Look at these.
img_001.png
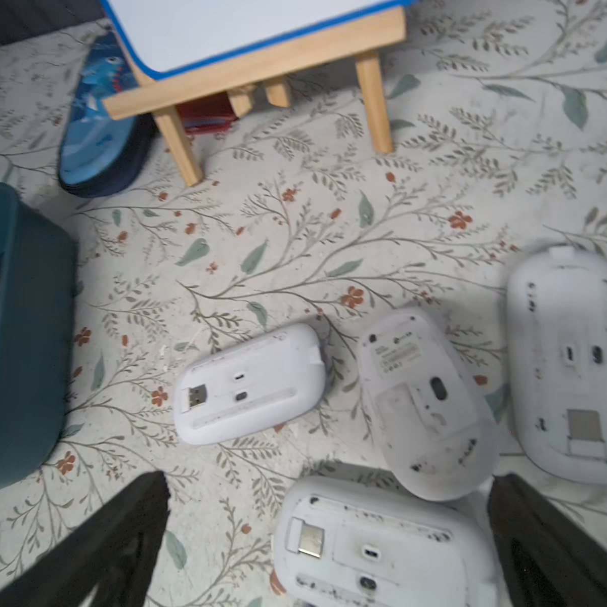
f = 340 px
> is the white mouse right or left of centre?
right
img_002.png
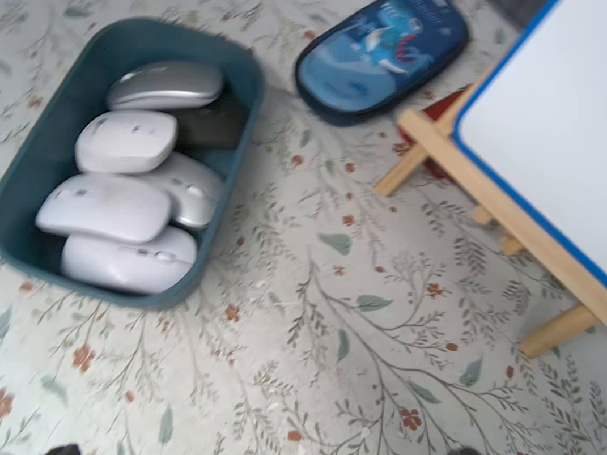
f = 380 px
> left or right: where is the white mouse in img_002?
left
